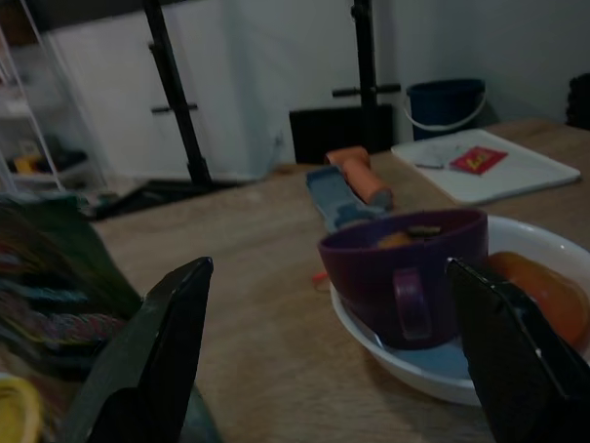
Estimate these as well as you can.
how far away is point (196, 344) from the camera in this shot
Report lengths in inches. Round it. It's 4 in away.
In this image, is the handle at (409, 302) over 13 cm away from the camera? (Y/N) Y
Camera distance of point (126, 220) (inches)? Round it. Roughly 21 in.
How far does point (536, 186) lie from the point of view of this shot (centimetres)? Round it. Roughly 44 cm from the viewpoint.
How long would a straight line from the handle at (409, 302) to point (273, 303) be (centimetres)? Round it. I get 18 cm.
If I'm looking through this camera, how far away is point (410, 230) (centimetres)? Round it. Around 26 cm.
